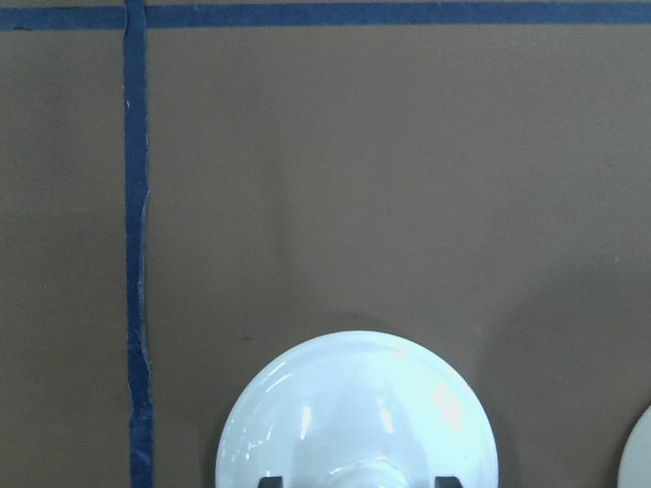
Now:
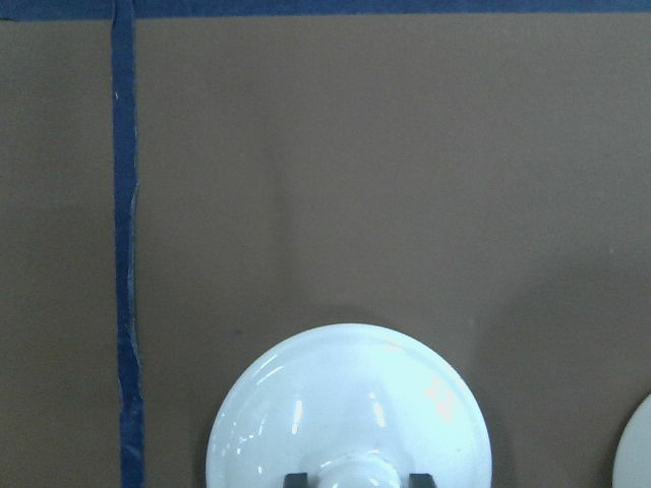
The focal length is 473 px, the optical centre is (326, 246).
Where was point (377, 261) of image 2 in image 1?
[385, 269]
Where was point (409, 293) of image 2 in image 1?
[416, 300]
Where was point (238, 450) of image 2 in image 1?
[247, 456]
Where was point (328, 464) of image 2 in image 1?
[337, 470]
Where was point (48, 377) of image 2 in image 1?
[58, 383]
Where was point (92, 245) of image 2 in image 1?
[103, 252]
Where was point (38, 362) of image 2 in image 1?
[48, 367]
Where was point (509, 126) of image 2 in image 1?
[515, 136]
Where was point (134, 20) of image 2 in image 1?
[146, 30]
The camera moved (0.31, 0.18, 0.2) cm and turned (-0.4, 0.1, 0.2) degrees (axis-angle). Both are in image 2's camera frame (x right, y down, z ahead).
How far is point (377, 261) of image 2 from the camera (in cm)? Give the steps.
Match in image 1: (385, 269)
Lens distortion: small
Corrected for the turn = (385, 269) rotated by (0.4, -0.1, -0.2) degrees = (384, 265)
Disparity in x = 384 - 377 = 7 px, too small to triangulate
Depth ≈ 19.3 cm
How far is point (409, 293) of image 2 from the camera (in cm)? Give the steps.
Match in image 1: (416, 300)
Lens distortion: small
Corrected for the turn = (416, 300) rotated by (0.4, -0.1, -0.2) degrees = (415, 296)
Disparity in x = 415 - 409 = 6 px, too small to triangulate
Depth ≈ 19.3 cm
